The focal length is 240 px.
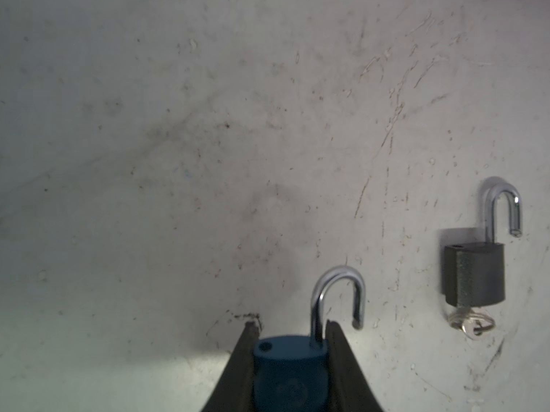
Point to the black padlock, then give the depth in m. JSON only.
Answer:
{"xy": [474, 273], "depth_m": 0.116}

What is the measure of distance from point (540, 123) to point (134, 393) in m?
0.251

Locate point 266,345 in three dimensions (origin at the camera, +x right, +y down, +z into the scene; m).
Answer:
(-0.002, 0.043, 0.083)

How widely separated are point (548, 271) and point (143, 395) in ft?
0.741

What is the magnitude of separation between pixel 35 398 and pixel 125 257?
0.208ft

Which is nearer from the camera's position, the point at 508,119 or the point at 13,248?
the point at 13,248

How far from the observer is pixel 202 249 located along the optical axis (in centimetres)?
11.6

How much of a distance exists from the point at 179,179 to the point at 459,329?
163 millimetres

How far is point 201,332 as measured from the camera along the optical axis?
0.117 metres

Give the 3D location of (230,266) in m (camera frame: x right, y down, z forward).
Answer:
(-0.020, 0.026, 0.117)

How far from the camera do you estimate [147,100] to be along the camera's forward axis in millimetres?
112

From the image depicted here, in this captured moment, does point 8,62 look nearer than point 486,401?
Yes

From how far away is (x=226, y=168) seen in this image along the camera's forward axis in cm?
11.6

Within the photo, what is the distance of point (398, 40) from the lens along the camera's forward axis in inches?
4.79

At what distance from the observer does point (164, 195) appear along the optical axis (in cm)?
11.4

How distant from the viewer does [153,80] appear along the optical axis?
11.2 cm

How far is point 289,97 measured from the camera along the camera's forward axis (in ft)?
0.385
